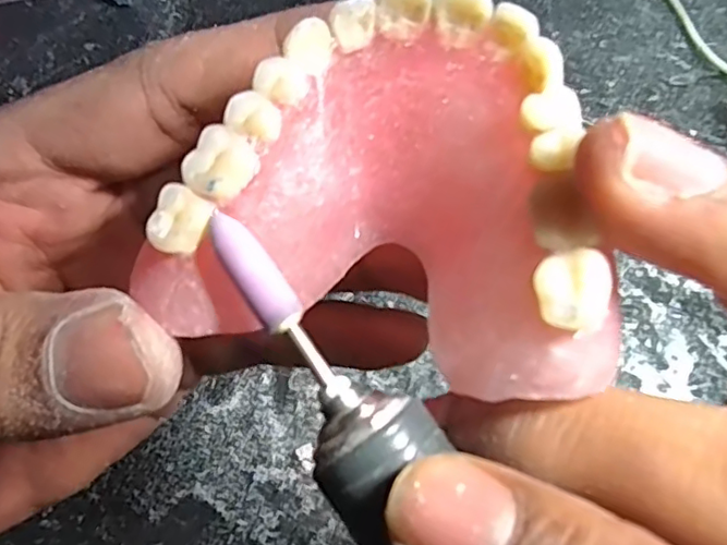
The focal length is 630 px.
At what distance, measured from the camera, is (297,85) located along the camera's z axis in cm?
9.0

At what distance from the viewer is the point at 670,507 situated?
0.068 meters

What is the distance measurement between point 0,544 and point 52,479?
0.086 m

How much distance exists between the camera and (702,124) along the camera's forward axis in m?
0.294

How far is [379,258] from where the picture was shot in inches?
3.97

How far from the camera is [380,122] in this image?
9.4cm

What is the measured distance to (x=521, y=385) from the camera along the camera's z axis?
0.074 meters

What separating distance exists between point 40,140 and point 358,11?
63mm

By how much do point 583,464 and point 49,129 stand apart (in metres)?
0.102

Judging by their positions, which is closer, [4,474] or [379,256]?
[379,256]

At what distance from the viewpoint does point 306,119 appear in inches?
3.57

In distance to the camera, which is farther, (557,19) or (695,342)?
(557,19)

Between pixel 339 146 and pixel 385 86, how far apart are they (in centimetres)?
1.1

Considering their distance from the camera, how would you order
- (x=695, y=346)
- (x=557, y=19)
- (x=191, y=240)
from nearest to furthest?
1. (x=191, y=240)
2. (x=695, y=346)
3. (x=557, y=19)

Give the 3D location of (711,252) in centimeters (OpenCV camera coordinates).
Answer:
(3.7, -0.2, 6.8)

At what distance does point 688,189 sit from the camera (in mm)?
66

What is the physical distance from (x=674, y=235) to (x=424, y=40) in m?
0.046

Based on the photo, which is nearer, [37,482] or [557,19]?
[37,482]

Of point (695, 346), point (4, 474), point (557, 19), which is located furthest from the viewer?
point (557, 19)

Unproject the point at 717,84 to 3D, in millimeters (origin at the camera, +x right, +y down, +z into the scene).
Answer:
(171, -91, 303)

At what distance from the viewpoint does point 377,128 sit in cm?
9.4

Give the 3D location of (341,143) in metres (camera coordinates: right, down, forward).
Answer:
(-0.003, -0.019, 0.093)
